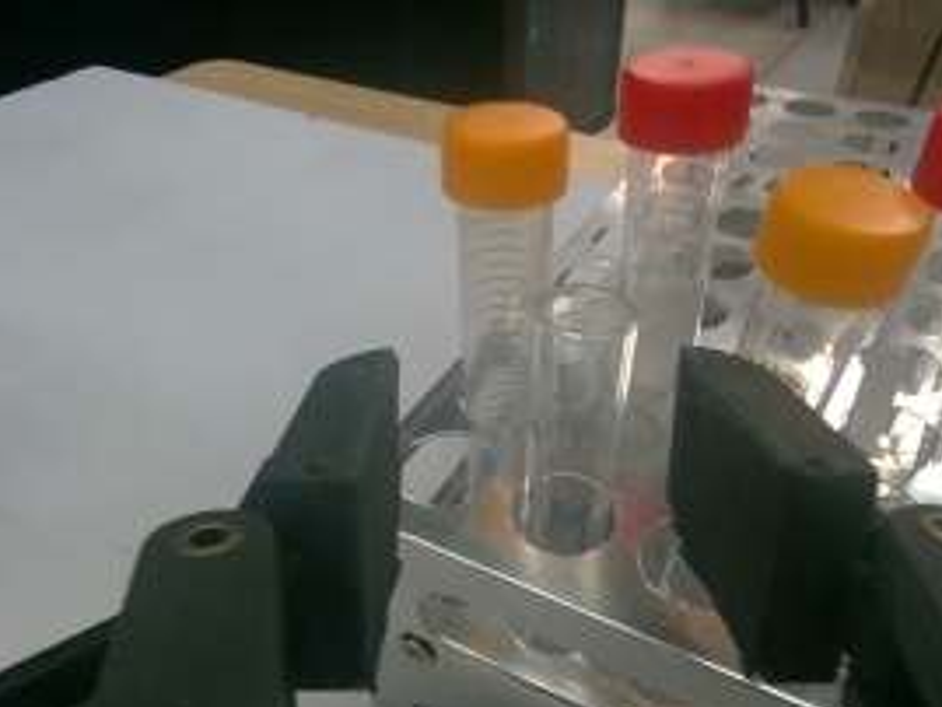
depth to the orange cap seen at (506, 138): 11.7 cm.
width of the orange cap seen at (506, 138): 1.9 cm.
